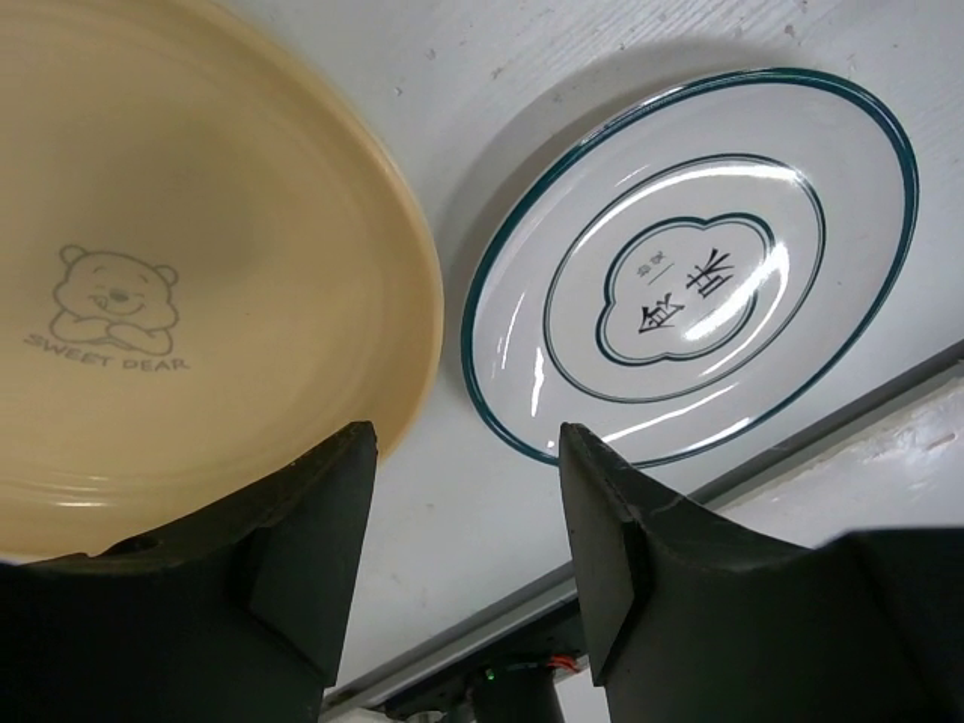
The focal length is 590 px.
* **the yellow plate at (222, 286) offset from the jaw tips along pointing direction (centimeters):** 5
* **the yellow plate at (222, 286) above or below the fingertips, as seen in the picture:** above
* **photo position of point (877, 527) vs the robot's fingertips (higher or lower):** lower
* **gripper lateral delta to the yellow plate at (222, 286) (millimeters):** left by 74
